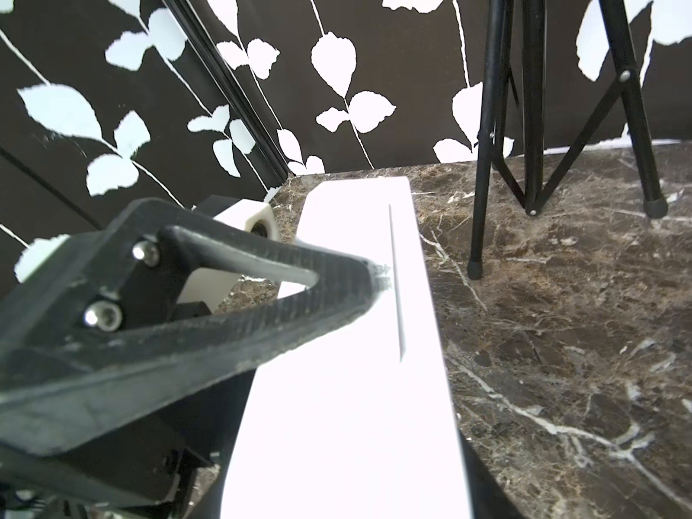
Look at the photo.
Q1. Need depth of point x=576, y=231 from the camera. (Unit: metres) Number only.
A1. 0.347

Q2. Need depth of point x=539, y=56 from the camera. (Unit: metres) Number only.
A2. 0.267

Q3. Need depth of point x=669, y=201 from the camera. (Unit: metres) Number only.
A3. 0.322

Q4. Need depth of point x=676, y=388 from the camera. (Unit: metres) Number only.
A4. 0.224

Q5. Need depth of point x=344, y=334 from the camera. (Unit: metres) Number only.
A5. 0.076

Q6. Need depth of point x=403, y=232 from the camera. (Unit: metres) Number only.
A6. 0.098

